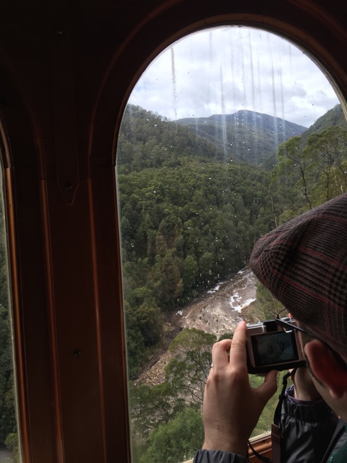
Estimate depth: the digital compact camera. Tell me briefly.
Estimated at 97.3 cm.
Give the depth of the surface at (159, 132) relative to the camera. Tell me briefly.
Its depth is about 116.2 cm.
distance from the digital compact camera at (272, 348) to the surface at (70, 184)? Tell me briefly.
42.5 cm or so.
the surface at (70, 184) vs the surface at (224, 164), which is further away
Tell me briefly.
The surface at (224, 164), by depth.
